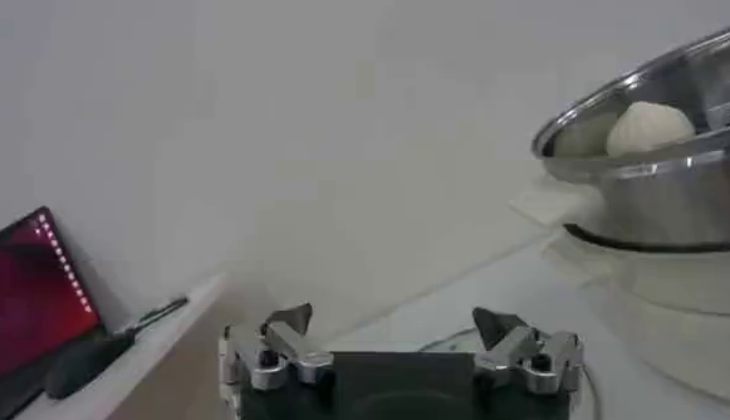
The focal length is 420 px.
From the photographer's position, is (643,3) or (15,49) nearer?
(643,3)

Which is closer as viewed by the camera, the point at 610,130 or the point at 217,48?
the point at 610,130

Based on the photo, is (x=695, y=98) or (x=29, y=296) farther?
(x=29, y=296)

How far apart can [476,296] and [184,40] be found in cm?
60.8

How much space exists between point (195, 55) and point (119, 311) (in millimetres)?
489

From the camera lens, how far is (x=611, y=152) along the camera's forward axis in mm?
426

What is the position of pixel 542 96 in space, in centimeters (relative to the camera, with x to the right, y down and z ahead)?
(27.2, -17.4, 62.8)

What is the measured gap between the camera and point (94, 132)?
0.703 metres

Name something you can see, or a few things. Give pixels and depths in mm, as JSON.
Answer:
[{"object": "steamer", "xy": [677, 198], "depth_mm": 247}]

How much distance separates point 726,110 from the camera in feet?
1.362

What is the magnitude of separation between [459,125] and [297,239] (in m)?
0.333

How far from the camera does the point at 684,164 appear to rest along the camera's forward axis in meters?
0.235

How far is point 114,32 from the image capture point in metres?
0.659

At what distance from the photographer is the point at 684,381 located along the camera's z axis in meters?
0.334

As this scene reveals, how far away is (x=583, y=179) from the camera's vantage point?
29.6cm

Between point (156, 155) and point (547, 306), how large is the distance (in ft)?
2.134

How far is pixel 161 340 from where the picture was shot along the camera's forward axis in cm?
53.4

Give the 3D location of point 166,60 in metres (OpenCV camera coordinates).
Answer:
(-0.316, -0.237, 0.664)
